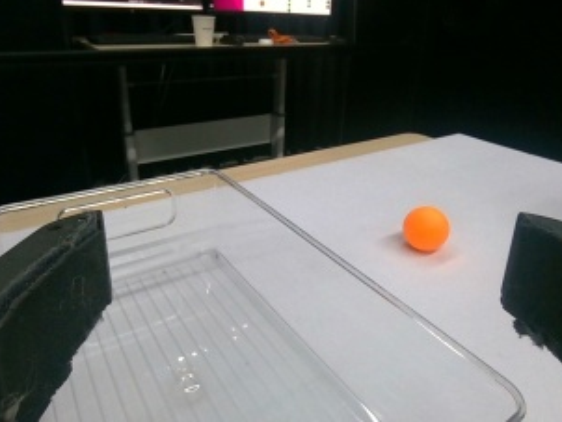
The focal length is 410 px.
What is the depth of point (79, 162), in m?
1.390
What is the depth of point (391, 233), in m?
0.412
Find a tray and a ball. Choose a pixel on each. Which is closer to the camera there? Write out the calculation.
Tray: at (229, 329), depth ≈ 28.0 cm
Ball: at (427, 229), depth ≈ 35.6 cm
Comparison: 28.0 < 35.6
Closer: tray
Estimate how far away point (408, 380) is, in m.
0.240
